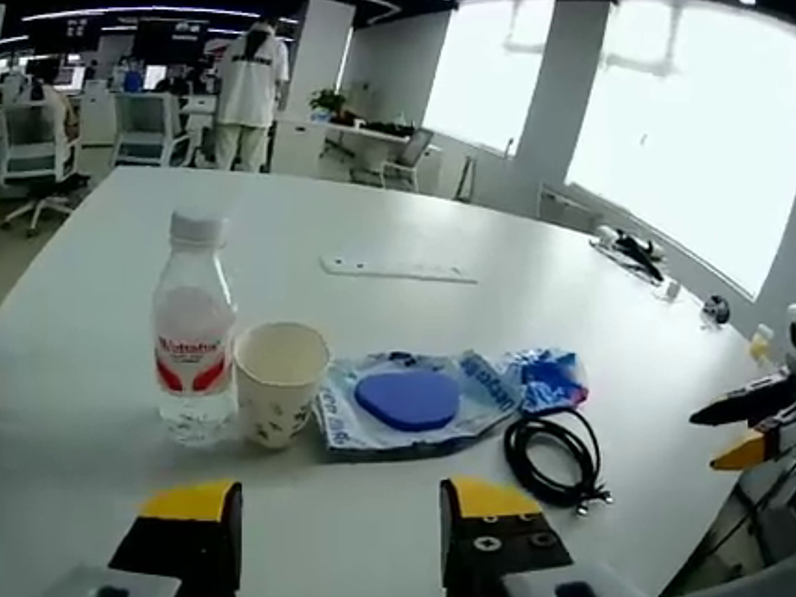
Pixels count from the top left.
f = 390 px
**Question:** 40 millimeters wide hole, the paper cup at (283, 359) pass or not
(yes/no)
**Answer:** no

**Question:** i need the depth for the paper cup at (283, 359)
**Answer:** The paper cup at (283, 359) has a depth from the camera of 12 inches.

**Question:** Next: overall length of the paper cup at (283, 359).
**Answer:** The longest side of the paper cup at (283, 359) is approximately 4 inches.

